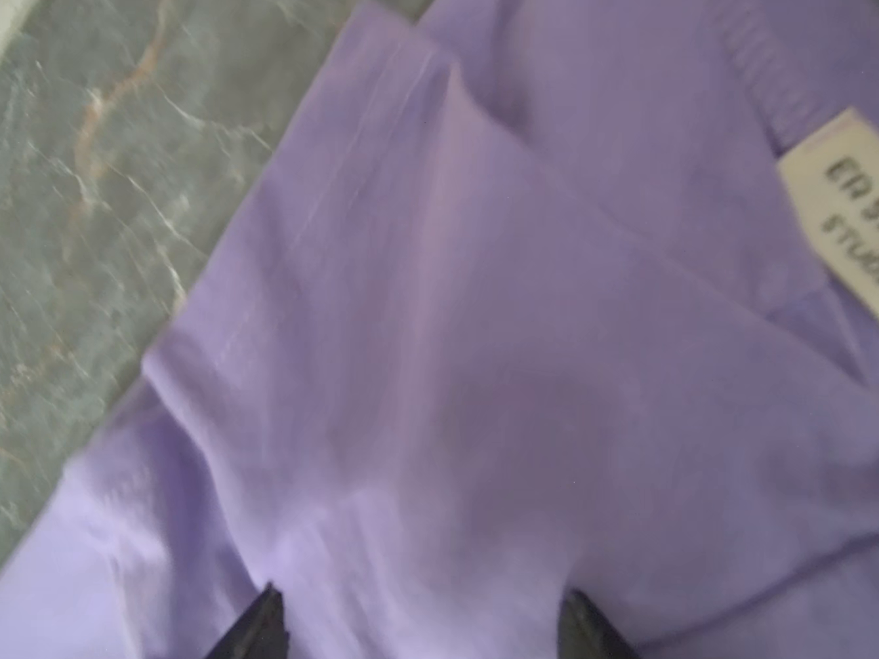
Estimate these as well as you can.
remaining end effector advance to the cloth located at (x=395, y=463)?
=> 2.4 cm
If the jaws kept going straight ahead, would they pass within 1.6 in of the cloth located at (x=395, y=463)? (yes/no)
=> yes
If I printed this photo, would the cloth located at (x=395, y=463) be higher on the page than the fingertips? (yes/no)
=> yes
